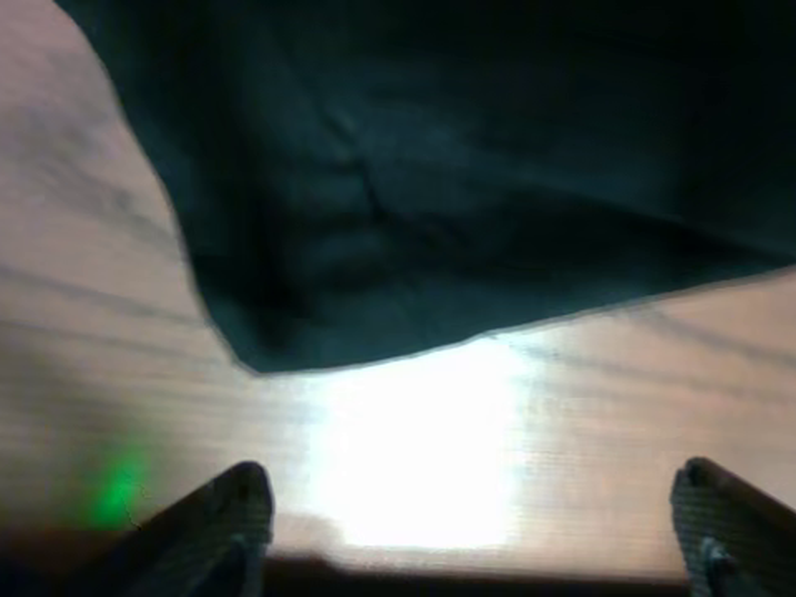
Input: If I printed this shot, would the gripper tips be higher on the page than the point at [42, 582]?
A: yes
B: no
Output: A
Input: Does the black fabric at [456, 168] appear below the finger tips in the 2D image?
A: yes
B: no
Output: B
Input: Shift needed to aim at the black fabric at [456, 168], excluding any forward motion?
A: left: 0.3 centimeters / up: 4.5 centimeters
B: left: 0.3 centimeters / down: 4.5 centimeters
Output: A
